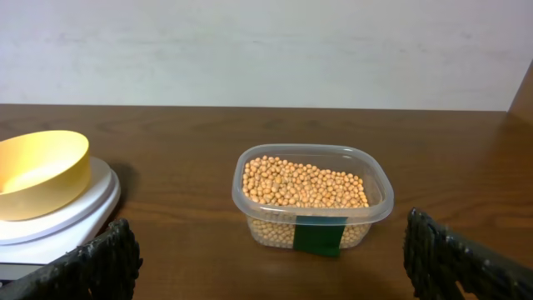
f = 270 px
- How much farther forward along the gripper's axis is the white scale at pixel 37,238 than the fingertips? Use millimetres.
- ~131 mm
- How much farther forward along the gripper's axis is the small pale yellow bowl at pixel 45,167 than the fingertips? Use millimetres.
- ~216 mm
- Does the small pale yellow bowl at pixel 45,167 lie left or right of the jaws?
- left
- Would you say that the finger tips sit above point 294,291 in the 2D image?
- yes
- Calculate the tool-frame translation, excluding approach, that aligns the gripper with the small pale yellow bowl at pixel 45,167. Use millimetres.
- left: 270 mm; down: 86 mm
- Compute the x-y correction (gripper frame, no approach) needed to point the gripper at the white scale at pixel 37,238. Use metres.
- left: 0.225 m; down: 0.121 m
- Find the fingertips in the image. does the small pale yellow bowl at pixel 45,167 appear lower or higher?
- higher
